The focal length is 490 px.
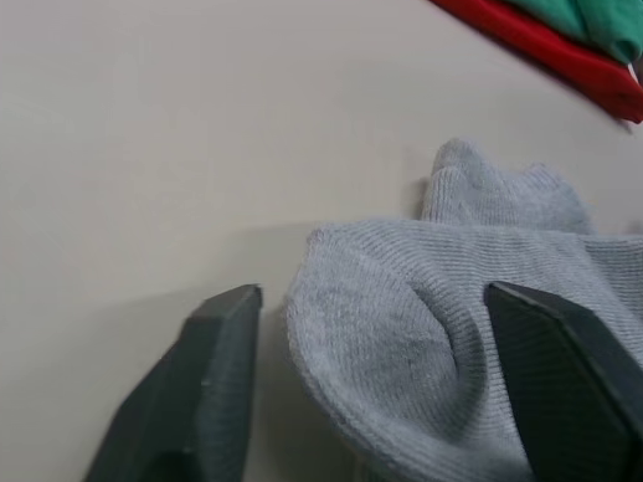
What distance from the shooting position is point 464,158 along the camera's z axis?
0.156 m

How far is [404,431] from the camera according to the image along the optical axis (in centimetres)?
7.3

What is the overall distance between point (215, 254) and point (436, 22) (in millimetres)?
190

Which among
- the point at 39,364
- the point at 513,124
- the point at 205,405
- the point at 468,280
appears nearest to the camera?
the point at 205,405

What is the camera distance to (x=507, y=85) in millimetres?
245

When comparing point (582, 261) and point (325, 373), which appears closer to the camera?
point (325, 373)

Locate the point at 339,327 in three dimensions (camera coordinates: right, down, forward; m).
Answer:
(0.003, 0.015, 0.087)

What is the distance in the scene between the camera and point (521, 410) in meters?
0.079

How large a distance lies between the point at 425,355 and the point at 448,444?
0.065 ft

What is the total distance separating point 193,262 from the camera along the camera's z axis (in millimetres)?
109

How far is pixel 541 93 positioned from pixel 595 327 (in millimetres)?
226

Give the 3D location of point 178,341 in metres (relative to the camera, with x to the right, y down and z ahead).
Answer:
(-0.021, 0.015, 0.071)

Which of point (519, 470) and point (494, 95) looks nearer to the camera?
point (519, 470)

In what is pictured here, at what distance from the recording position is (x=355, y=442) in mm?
70

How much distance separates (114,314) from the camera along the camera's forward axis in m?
0.094

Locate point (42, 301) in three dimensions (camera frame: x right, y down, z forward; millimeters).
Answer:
(-52, 11, 89)

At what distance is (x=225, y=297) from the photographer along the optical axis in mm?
82

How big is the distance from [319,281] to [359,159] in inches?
3.03

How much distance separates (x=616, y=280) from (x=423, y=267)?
0.279 ft

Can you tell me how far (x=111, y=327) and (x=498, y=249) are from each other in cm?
10.0

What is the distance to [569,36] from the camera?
0.304m

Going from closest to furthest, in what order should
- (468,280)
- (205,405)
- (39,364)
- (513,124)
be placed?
(205,405) < (39,364) < (468,280) < (513,124)

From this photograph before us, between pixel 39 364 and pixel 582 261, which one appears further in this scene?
pixel 582 261
